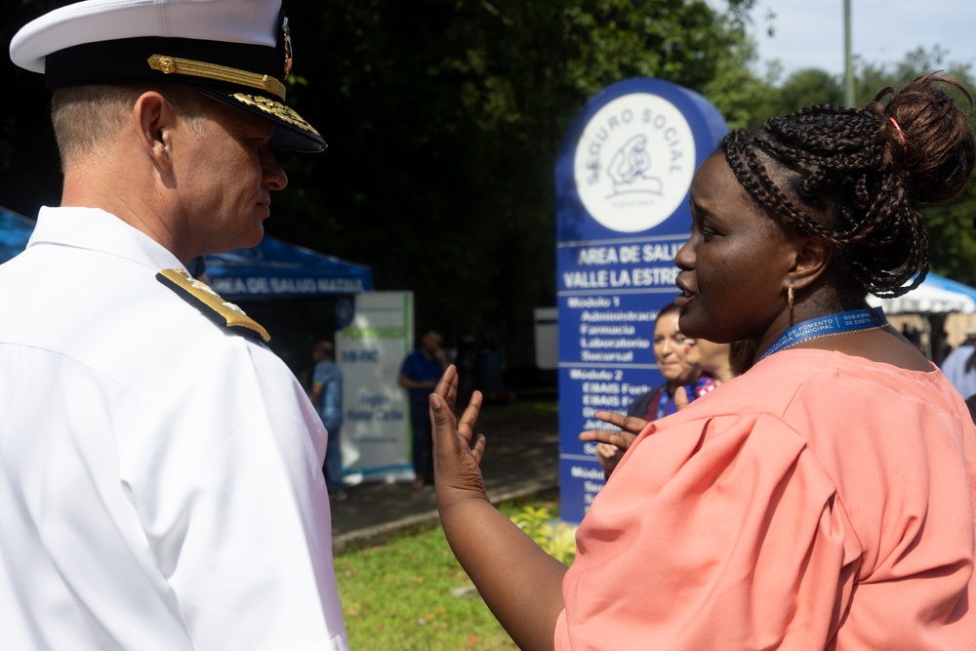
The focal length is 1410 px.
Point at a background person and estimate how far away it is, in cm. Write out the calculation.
Location: (665, 392)
Edges: (608, 476), (676, 306)
Size in pixels = √((676 - 608)² + (476 - 306)²) = 183 px
Real size ≈ 58.0 cm
Distance = focal length × real size / size in pixels = 1410 × 58.0 / 183 = 446.9 cm
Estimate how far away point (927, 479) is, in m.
2.595
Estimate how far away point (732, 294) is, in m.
2.727
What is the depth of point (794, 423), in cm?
257.7
